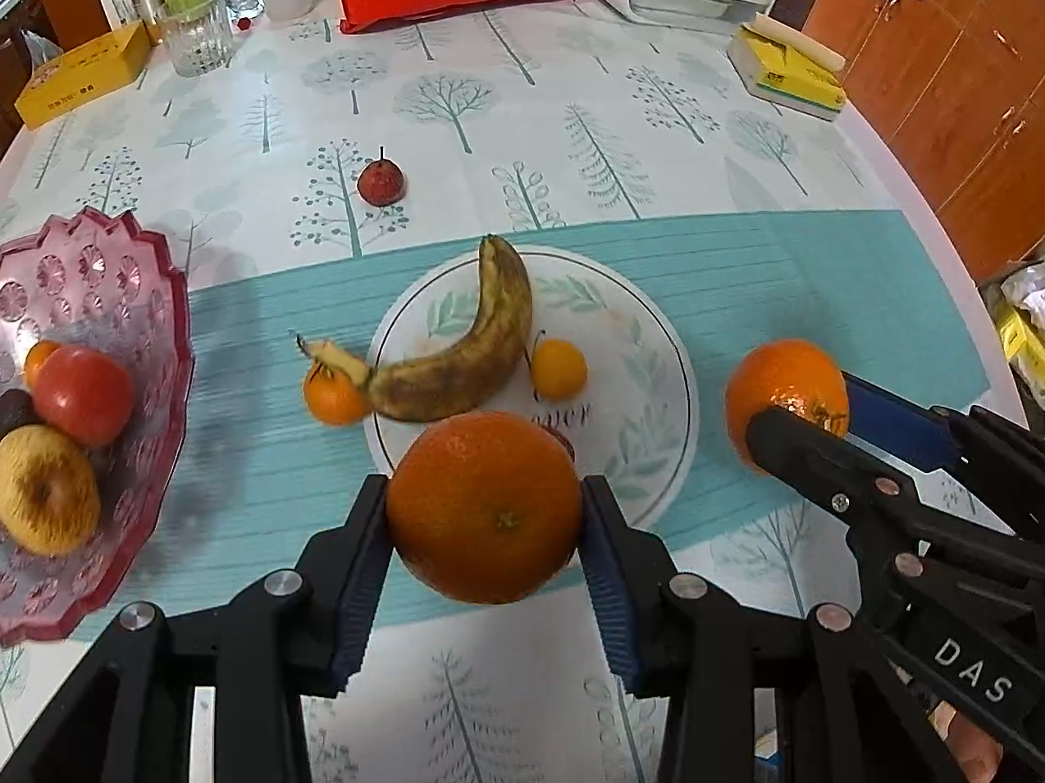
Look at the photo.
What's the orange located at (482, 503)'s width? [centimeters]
Approximately 4.1 cm
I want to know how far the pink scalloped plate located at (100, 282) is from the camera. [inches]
Approximately 10.5 in
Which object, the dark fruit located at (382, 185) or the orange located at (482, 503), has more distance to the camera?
The dark fruit
